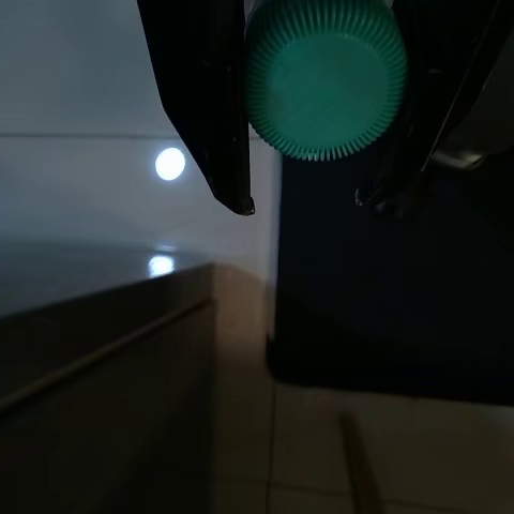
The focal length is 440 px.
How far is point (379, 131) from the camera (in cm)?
8.0
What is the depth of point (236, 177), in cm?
9.0
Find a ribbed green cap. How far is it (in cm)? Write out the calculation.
Location: (324, 74)
Opposite edges: (245, 80), (406, 80)
Size in pixels = 406 − 245 = 161 px
Physical size ≈ 2.8 cm
Depth = focal length × physical size ÷ size in pixels = 440 × 2.8 ÷ 161 = 7.7 cm
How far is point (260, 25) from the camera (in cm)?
6.9
